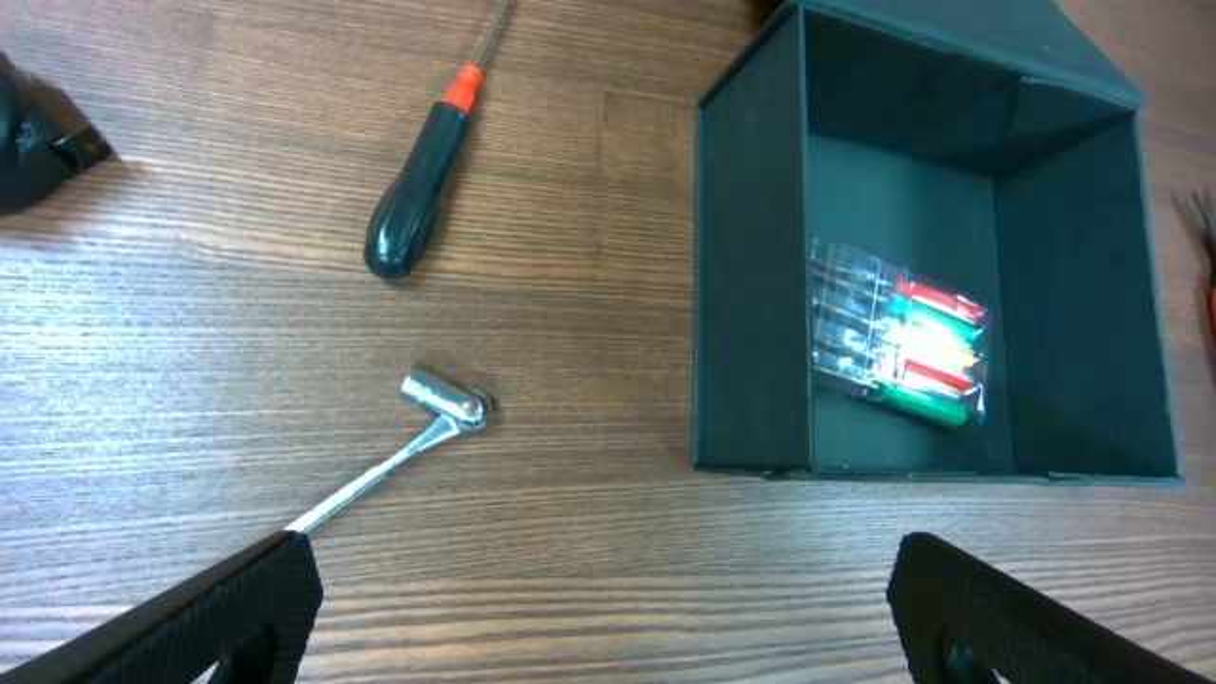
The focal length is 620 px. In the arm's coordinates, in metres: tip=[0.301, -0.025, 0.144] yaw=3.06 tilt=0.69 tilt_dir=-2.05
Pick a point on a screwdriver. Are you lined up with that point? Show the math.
Screwdriver: at (407, 211)
Going straight down, the gripper lands at: (484, 494)
Error right in the image ≈ -0.035 m
Error up in the image ≈ 0.107 m
Image right, in the arm's axes = (cos(yaw), sin(yaw)) = (cos(3.06), sin(3.06)) = (-0.997, 0.082)
Image up, in the arm's axes = (-sin(yaw), cos(yaw)) = (-0.082, -0.997)
Move = error right × image right + error up × image up = -0.035 × (-0.997, 0.082) + 0.107 × (-0.082, -0.997) = (0.026, -0.110) m
Goal = tip + move = (0.301, -0.025) + (0.026, -0.110) = (0.327, -0.135) m
Length of the move = √(0.026² + (-0.110)²) = 0.113 m
Lined up (within 0.02 m)? 0.113 ≥ 0.02, so no
